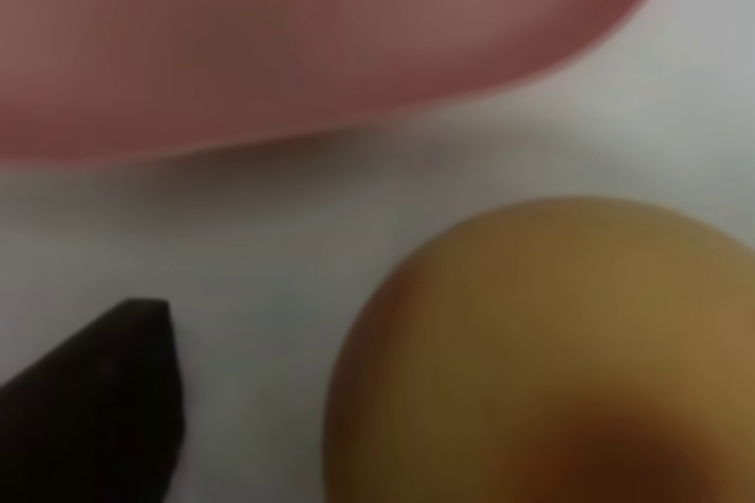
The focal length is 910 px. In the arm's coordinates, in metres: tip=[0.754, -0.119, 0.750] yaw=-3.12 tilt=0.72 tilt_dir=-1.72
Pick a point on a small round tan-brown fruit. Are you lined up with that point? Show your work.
Small round tan-brown fruit: pixel (607, 350)
Going straight down, the gripper lands at: (517, 379)
Offset right in the picture ≈ 0.001 m
Offset up in the picture ≈ 0.000 m
Picture right, in the arm's axes = (cos(yaw), sin(yaw)) = (cos(-3.12), sin(-3.12)) = (-1.000, -0.022)
Picture up, in the arm's axes = (-sin(yaw), cos(yaw)) = (0.022, -1.000)
Move = offset right × picture right + offset up × picture up = 0.001 × (-1.000, -0.022) + 0.000 × (0.022, -1.000) = (-0.001, 0.000) m
Target = tip + move = (0.754, -0.119) + (-0.001, 0.000) = (0.753, -0.119) m
Length of the move = √((-0.001)² + 0.000²) = 0.001 m
Lined up (within 0.02 m)? 0.001 < 0.02, so yes
